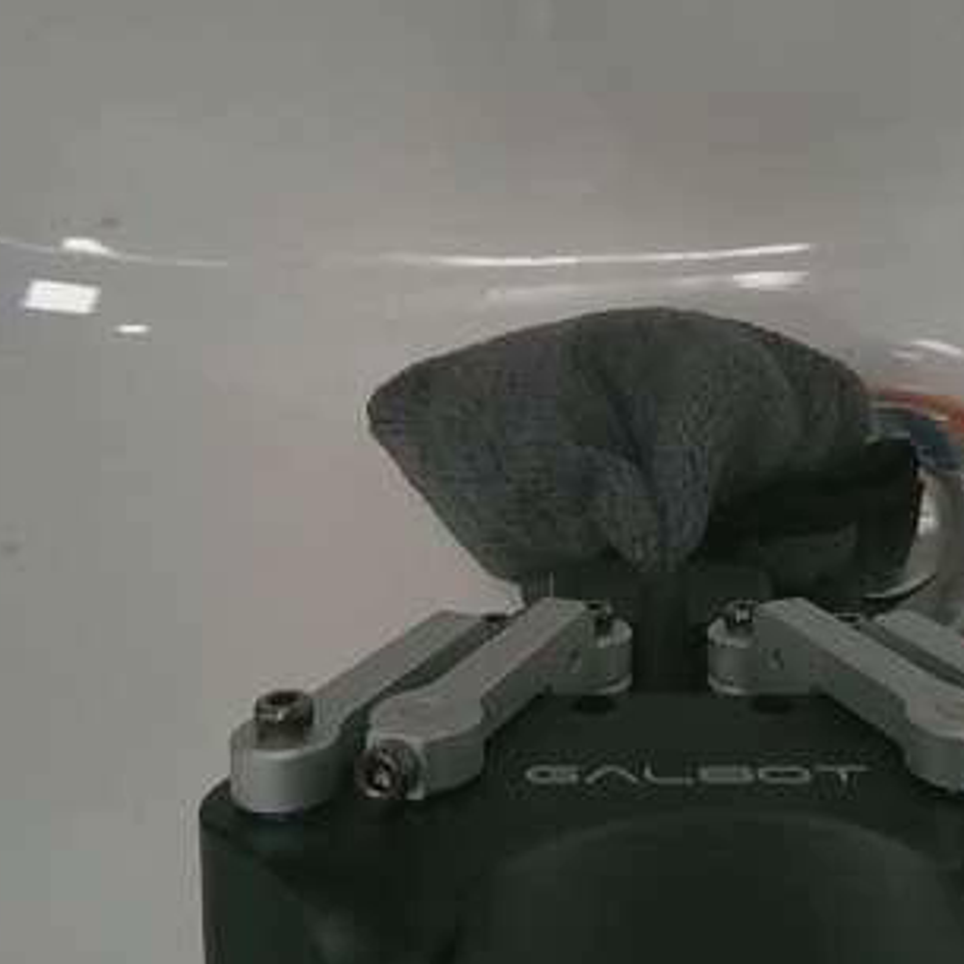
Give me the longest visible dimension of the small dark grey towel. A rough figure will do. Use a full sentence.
The estimate for the length of the small dark grey towel is 9 cm.
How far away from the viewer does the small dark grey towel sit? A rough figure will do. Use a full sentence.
Along the camera's viewing axis, the small dark grey towel is 21 cm out.
